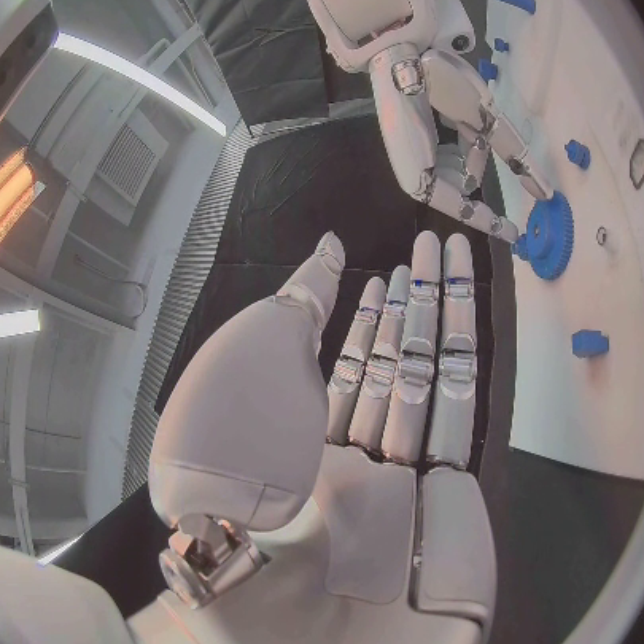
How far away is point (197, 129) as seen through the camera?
161.1 centimetres

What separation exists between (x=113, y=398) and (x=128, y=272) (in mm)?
852

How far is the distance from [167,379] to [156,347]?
0.307m

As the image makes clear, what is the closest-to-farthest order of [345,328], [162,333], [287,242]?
1. [345,328]
2. [287,242]
3. [162,333]

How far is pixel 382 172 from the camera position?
802 mm

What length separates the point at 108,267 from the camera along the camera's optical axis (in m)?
1.219

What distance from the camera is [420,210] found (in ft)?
2.310

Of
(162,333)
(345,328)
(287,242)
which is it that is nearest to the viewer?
(345,328)

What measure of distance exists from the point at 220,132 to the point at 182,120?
2.338 ft

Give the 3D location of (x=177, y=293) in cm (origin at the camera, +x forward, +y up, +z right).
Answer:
(120.3, 14.9, -93.5)

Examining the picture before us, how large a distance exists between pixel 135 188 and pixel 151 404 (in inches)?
59.69

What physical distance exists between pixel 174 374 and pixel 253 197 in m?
0.897

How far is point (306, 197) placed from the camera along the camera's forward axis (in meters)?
0.928

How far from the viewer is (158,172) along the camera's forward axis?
4.862 ft

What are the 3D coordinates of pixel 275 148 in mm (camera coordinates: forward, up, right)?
(1127, 839, -264)

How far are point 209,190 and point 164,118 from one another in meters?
1.082

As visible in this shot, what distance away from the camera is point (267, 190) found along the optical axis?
1047mm

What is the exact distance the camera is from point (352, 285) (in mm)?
751

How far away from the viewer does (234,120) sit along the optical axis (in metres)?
1.531

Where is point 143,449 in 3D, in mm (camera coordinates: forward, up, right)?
(992, -661, -1115)

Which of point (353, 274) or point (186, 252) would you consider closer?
point (353, 274)

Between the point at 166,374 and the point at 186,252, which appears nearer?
the point at 166,374

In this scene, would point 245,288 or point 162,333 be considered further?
point 162,333
